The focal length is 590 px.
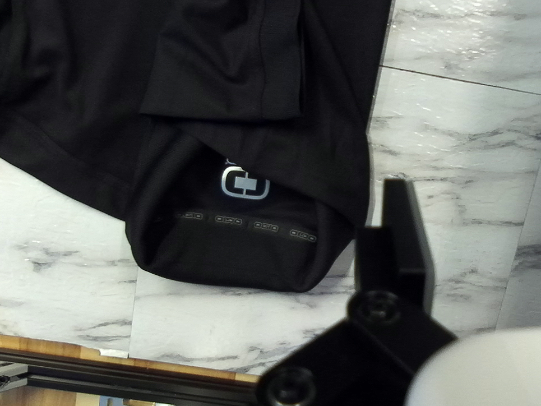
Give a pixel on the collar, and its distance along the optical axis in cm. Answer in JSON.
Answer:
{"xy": [254, 262], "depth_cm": 47.8}

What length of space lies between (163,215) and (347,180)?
0.144 m

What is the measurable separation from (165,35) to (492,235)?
0.995 ft

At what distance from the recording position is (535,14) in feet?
1.399

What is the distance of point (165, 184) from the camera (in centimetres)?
45.3

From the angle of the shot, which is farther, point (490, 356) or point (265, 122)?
point (265, 122)

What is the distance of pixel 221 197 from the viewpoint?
470 mm

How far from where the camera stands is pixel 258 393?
0.093 meters

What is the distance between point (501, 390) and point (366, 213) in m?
0.402

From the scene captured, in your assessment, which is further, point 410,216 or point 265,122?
point 265,122

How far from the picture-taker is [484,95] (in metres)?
0.446

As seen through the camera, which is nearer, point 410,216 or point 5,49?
point 410,216

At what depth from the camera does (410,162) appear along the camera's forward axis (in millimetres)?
464

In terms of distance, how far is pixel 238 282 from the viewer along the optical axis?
1.576ft

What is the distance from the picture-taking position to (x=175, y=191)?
0.463 metres

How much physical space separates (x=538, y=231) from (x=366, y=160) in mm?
160

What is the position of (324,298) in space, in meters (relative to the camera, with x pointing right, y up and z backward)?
(0.046, -0.081, -0.501)

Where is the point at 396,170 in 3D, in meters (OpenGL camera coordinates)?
(0.101, 0.026, -0.467)
